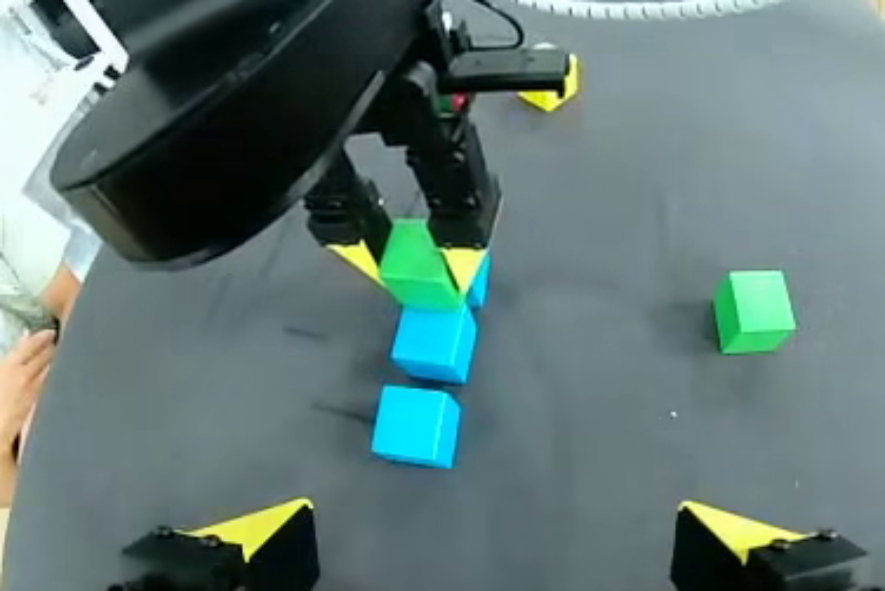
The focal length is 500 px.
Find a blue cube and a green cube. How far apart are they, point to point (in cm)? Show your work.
Blue cube: pixel (415, 422), depth ≈ 20.8 cm
Green cube: pixel (415, 271), depth ≈ 20.0 cm
Gap in the image plane ≈ 6.3 cm
Depth gap = 20.8 - 20.0 = 0.8 cm
Straight-line distance = √(gap in the image plane² + depth gap²) = √(6.3² + 0.8²) = 6.4 cm
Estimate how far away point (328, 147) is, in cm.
8.3
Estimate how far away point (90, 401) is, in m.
0.275
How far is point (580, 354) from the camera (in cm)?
23.9
